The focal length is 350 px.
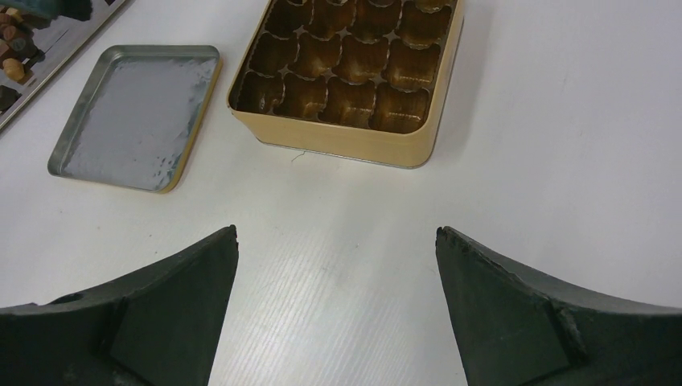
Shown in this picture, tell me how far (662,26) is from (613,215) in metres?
0.177

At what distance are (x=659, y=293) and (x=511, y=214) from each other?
103 millimetres

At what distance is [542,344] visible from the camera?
72 mm

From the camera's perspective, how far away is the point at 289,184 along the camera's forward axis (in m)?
0.329

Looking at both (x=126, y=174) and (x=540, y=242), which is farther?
(x=126, y=174)

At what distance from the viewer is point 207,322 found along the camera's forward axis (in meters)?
0.113

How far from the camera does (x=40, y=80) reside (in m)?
0.473

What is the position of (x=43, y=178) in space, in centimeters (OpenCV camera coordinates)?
(-35.8, -2.0, 41.6)

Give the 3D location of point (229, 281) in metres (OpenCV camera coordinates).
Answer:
(-0.043, 0.034, 0.136)

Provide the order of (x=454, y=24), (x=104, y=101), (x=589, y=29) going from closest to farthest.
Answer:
1. (x=454, y=24)
2. (x=589, y=29)
3. (x=104, y=101)

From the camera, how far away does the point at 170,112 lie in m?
0.396

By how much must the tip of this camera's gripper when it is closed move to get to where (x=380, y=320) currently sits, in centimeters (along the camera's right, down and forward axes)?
(3.4, 8.1, 12.0)

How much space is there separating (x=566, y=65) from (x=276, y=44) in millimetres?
262

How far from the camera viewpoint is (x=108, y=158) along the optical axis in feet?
1.299

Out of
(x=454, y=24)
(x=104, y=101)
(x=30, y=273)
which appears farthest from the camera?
(x=104, y=101)

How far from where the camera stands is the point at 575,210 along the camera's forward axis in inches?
10.25

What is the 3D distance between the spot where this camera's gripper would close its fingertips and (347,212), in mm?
156

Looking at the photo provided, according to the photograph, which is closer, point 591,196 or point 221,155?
point 591,196

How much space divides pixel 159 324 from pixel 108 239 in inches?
13.43

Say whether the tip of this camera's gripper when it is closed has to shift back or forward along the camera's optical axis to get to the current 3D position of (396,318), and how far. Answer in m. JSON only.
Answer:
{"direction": "forward", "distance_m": 0.117}

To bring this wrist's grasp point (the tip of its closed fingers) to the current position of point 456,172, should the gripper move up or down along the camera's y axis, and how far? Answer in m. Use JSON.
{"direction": "up", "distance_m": 0.035}

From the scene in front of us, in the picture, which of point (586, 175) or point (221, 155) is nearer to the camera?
point (586, 175)

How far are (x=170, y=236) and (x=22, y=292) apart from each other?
18.2 centimetres

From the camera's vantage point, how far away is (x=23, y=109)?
1.538 ft

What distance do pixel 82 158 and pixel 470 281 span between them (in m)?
0.461

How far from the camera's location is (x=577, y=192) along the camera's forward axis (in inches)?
10.40

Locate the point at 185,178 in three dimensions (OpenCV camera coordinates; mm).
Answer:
(-161, -17, 362)
